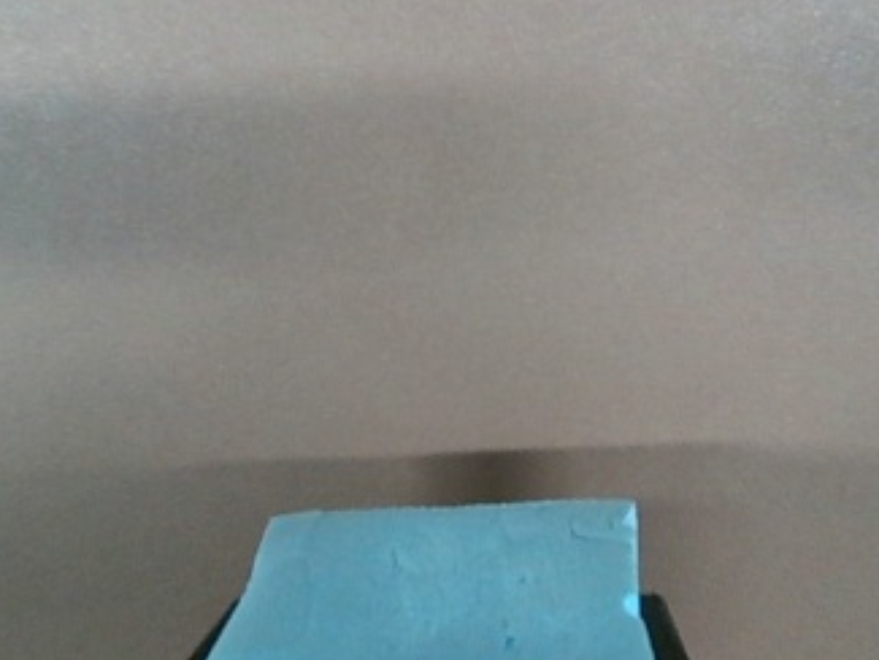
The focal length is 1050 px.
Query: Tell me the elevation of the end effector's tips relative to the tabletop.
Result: 0.04 m
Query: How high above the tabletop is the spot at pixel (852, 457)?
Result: 0.00 m
